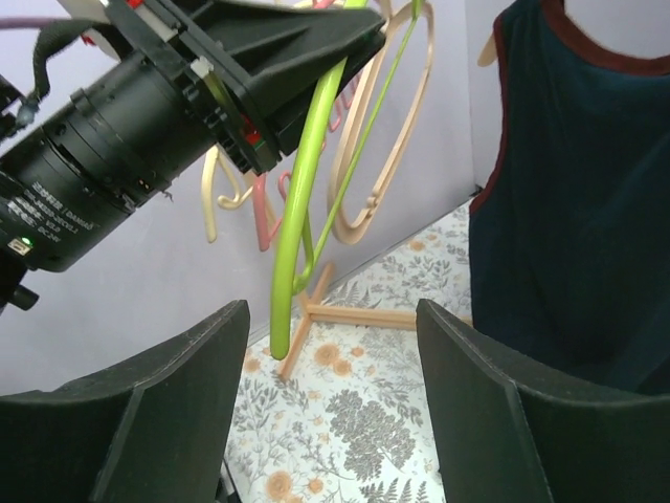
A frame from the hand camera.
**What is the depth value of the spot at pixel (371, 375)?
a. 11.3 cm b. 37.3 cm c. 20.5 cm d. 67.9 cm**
d

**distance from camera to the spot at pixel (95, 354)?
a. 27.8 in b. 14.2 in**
a

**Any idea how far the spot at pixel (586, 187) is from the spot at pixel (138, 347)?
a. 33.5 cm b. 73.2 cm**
b

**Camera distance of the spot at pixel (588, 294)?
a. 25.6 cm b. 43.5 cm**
b

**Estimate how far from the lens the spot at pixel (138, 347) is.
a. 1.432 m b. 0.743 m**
b

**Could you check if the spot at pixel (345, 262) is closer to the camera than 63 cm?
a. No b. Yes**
a

